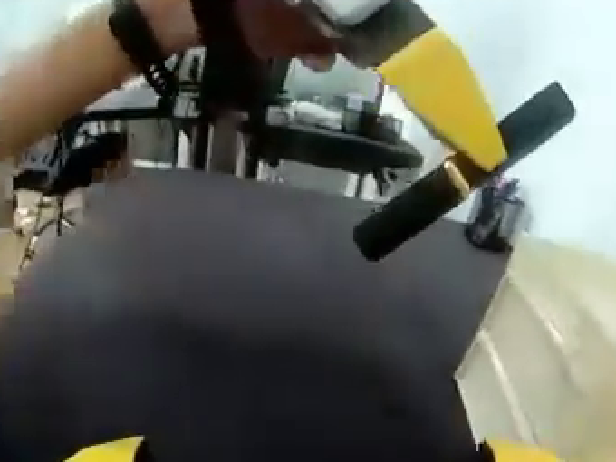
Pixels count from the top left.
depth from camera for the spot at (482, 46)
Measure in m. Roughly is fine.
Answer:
0.90 meters
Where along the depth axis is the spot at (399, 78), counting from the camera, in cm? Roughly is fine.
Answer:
11 centimeters
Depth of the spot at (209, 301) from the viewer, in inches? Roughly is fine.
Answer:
14 inches
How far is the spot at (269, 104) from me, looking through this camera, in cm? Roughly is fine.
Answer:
117 centimeters
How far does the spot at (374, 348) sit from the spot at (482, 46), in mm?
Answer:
945 millimeters
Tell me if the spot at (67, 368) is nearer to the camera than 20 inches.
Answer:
yep
